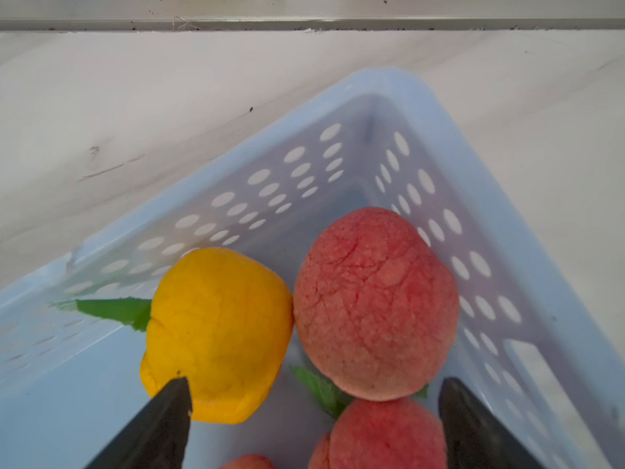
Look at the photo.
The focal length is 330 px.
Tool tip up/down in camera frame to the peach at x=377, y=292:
up
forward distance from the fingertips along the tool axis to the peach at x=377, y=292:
0.023 m
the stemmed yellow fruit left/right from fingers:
left by 0.032 m
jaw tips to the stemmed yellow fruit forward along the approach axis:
0.025 m
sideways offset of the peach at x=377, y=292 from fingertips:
right by 0.020 m
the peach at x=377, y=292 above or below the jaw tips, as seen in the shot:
above
